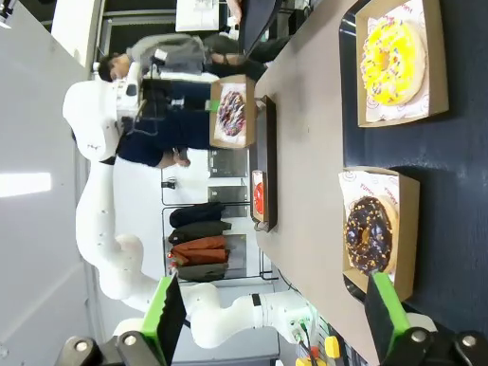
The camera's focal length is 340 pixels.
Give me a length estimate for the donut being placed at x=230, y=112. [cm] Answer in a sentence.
The estimate for the length of the donut being placed at x=230, y=112 is 9.5 centimeters.
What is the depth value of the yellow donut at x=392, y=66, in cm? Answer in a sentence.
From the lens, the yellow donut at x=392, y=66 is about 31.4 centimeters away.
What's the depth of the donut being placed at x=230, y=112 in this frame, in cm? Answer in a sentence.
The donut being placed at x=230, y=112 appears at a camera distance of 71.2 centimeters.
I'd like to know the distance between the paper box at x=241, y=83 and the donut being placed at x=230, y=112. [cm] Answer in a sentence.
The actual distance between the paper box at x=241, y=83 and the donut being placed at x=230, y=112 is close to 6.5 centimeters.
